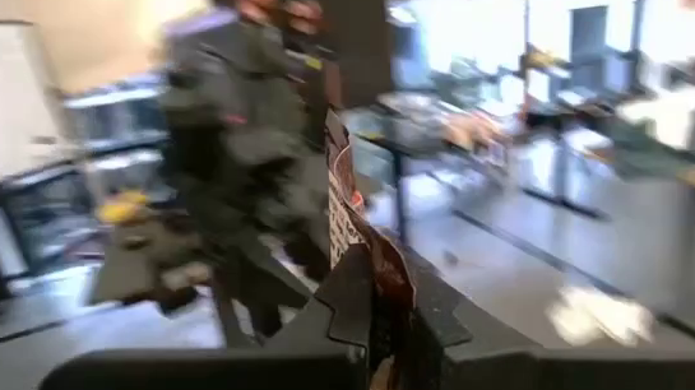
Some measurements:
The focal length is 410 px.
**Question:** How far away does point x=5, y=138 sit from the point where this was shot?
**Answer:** 7.9 feet.

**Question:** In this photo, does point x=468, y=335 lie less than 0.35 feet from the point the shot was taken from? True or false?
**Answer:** True.

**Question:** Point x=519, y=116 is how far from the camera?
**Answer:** 8.5 feet.

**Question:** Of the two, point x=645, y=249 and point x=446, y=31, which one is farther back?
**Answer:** Point x=446, y=31.

